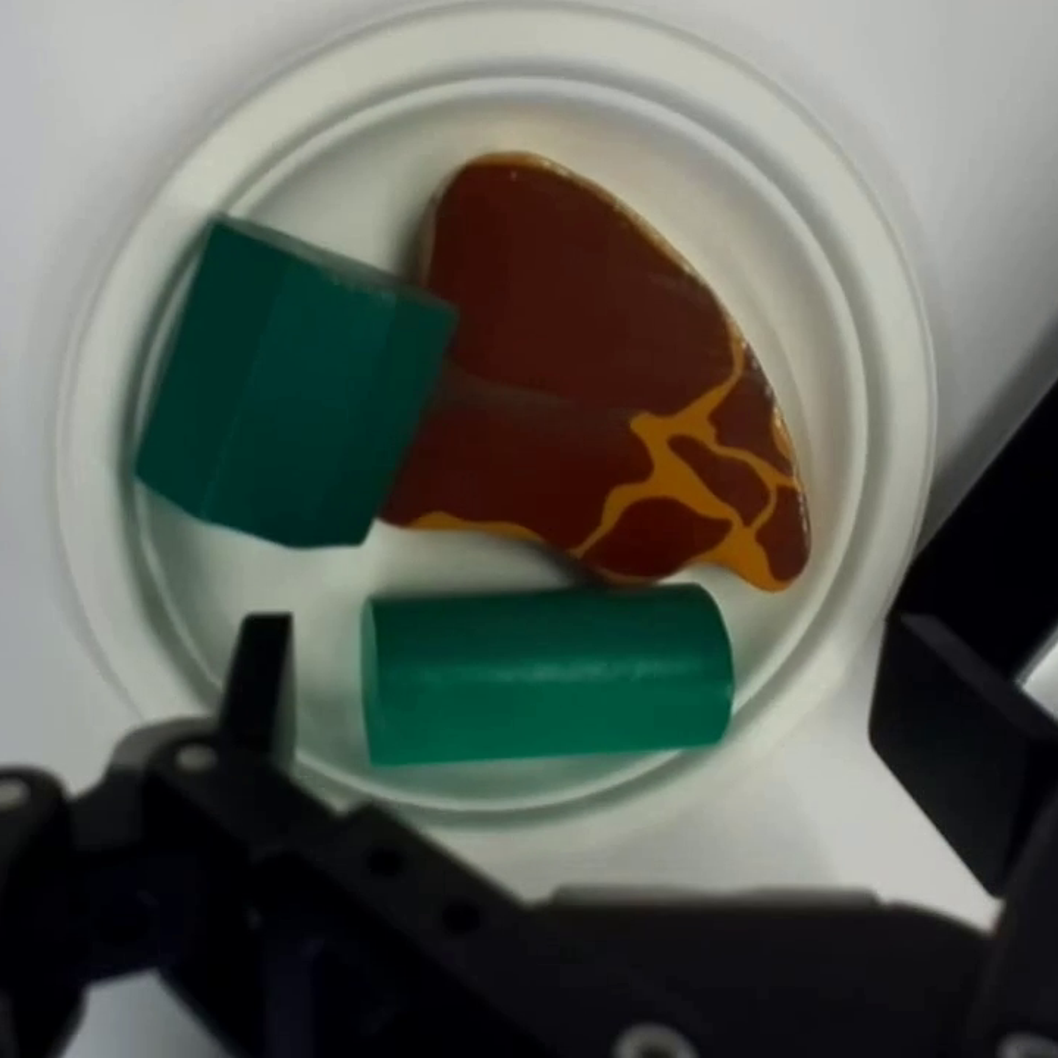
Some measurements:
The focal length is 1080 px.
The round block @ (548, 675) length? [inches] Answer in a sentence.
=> Along its longest axis, the round block @ (548, 675) measures 2.6in.
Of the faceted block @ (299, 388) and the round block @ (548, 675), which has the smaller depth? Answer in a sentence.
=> Out of the faceted block @ (299, 388) and the round block @ (548, 675), closest to the camera is the faceted block.
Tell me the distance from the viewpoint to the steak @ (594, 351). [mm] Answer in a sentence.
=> The estimated depth of the steak @ (594, 351) from the camera is 187mm.
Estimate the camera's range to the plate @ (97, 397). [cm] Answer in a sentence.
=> Relative to the camera, the plate @ (97, 397) sits at a depth of 17.9cm.
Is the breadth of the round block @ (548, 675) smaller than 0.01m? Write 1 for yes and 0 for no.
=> 0
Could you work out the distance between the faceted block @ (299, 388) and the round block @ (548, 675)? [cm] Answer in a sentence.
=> As the crow flies, the faceted block @ (299, 388) to the round block @ (548, 675) is 6.9cm.
